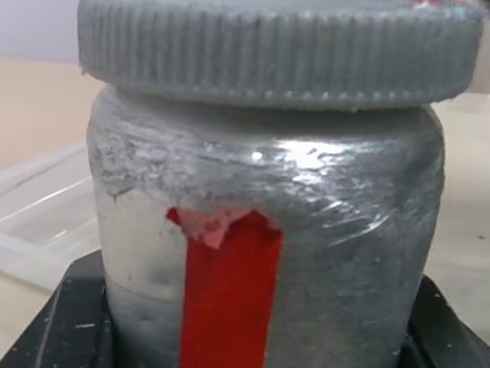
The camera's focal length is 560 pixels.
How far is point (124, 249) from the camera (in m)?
0.065
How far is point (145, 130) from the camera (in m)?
0.060
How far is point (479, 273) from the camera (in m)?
0.259
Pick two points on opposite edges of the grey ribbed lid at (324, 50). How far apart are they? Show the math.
Actual size ≈ 4.3 cm
Opposite edges: (77, 33), (475, 61)
Size in pixels = sqrt((475 - 77)^2 + (61 - 33)^2) = 399 px
